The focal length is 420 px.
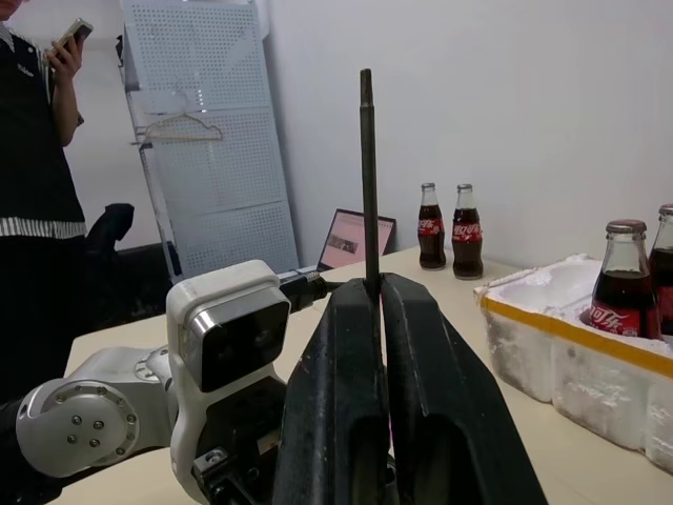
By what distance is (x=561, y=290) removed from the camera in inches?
17.58

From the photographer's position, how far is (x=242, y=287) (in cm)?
17.2

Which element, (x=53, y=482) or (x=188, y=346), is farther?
(x=53, y=482)

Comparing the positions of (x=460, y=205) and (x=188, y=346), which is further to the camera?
(x=460, y=205)

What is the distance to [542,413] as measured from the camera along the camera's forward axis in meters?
0.397

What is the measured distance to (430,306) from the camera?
0.260 feet

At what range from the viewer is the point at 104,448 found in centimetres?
22.2

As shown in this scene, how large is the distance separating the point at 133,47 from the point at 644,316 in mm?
1446

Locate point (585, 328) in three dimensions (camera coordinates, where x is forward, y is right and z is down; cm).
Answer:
(34.8, 21.5, 6.4)

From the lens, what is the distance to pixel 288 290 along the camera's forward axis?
0.202 m

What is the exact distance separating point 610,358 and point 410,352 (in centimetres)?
34.6

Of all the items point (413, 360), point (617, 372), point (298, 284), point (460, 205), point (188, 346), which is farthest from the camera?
point (460, 205)

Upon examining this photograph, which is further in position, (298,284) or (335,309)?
(298,284)

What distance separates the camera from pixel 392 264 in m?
0.868

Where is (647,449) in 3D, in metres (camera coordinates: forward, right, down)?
(0.328, 0.252, 0.156)

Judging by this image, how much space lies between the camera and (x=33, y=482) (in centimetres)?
21.6

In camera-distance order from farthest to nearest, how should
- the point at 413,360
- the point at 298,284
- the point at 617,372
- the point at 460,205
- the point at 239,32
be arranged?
the point at 239,32
the point at 460,205
the point at 617,372
the point at 298,284
the point at 413,360

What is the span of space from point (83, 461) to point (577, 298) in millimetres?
433

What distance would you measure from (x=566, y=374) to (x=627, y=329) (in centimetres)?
6.6

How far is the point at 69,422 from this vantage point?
8.46 inches

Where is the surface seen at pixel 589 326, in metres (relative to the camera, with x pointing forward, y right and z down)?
(0.356, 0.223, 0.063)

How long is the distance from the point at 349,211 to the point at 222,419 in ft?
3.628

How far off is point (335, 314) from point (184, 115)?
146.2 cm
